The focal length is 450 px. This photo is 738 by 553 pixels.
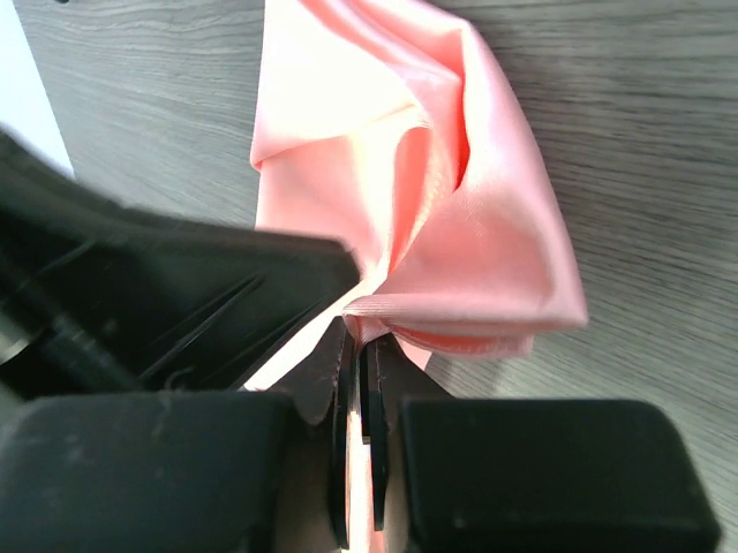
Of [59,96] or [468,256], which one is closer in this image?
[468,256]

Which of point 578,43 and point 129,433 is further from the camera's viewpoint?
point 578,43

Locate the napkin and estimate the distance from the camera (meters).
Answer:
(462,197), 0.128 meters

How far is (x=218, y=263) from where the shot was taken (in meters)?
0.14

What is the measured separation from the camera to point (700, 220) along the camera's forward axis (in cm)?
9.6

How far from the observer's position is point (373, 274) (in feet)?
0.57

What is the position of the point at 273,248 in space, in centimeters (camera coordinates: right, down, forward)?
(-3.2, -0.9, 14.8)

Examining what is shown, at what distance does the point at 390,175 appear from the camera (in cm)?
15.0

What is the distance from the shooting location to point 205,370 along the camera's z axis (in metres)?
0.14

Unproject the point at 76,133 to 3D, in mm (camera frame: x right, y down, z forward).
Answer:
(-291, -142, 442)

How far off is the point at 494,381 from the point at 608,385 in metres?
0.04

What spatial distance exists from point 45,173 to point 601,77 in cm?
15.0

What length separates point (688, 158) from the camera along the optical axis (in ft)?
0.31

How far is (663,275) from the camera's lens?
106 mm

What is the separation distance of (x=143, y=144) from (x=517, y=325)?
302mm

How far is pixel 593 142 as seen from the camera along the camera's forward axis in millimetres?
106

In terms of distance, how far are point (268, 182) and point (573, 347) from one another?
13.8cm

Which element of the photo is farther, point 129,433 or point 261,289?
point 261,289
